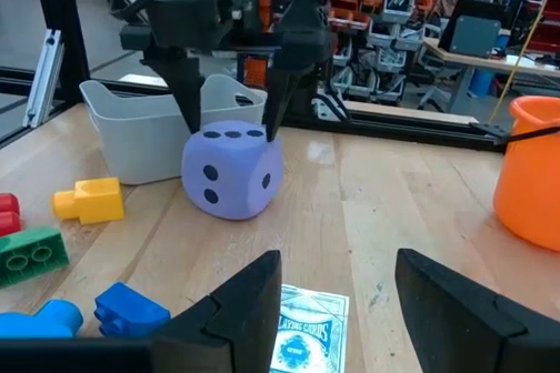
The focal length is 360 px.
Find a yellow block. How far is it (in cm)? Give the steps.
Location: (91, 200)
Opposite edges: (84, 179), (90, 223)
Apparent size = √((90 − 84)² + (223 − 179)²) = 44 px
True size ≈ 4.3 cm
Distance = focal length × true size ÷ apparent size = 360 × 4.3 ÷ 44 = 35.2 cm
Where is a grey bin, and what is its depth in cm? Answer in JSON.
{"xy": [158, 123], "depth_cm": 37.1}
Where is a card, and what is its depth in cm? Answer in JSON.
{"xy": [303, 338], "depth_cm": 24.3}
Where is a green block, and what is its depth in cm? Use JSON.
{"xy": [22, 254], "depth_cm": 26.8}
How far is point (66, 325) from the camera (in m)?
0.22
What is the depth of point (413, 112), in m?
0.72
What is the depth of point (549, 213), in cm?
36.6
